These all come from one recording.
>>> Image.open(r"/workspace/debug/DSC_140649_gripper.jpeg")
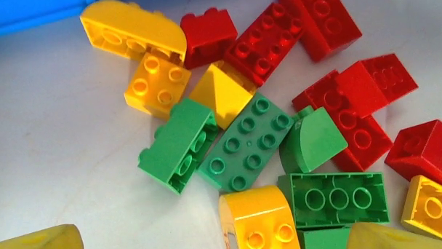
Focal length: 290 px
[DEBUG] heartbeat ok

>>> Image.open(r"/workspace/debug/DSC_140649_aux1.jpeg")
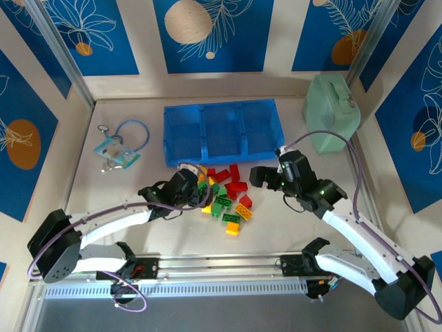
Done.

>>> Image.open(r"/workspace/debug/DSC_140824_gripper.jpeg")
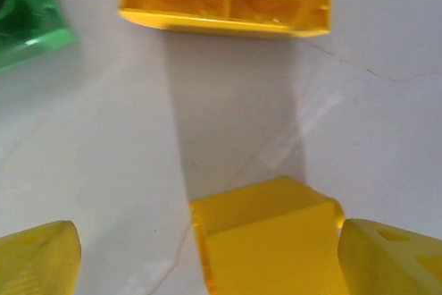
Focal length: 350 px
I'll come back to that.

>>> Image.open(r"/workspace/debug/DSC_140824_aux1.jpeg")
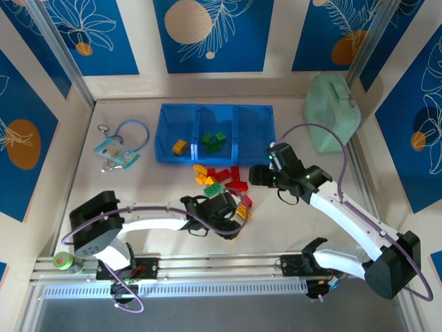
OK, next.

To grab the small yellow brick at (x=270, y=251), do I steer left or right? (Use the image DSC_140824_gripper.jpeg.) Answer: It's right for the small yellow brick at (x=270, y=251).
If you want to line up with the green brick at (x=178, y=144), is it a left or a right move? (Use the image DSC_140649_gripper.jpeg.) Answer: The green brick at (x=178, y=144)? left.
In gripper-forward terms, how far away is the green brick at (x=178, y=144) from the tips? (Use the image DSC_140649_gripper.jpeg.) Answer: About 65 millimeters along the axis.
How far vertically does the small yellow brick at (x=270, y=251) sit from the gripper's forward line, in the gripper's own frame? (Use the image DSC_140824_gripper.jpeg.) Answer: It's 5 millimeters down.
